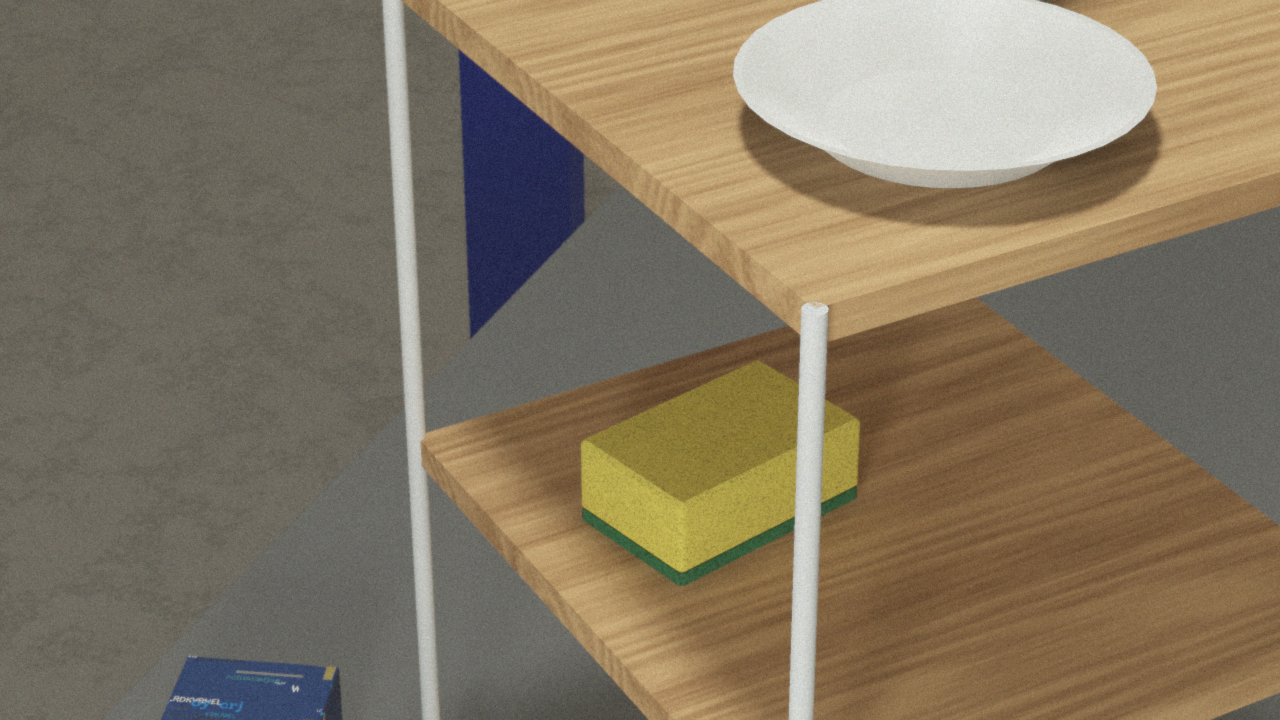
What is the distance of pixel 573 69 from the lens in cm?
102.0

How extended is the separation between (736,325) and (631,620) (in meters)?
0.67

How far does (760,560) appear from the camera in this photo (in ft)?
3.74

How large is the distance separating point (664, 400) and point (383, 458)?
42.4 centimetres

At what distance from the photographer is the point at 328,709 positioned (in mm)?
1333

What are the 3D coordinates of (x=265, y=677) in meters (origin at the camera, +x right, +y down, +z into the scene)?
(-0.180, 0.152, 1.343)

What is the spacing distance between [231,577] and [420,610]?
6.261ft

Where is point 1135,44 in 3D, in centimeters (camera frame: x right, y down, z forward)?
(18.3, -11.7, 103.7)

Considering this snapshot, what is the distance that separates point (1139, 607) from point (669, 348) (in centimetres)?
66.2

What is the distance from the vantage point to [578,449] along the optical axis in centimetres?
121.1

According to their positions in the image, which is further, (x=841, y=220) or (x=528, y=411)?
(x=528, y=411)

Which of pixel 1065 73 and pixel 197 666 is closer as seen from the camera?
pixel 1065 73

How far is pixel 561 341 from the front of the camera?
5.734 feet

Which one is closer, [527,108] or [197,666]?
[197,666]

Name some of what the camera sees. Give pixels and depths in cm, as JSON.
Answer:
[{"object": "sponge", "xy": [711, 472], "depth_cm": 112.3}]

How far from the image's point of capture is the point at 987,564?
1.14 meters

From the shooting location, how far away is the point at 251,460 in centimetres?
333.8

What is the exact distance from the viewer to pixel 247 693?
1.33 metres
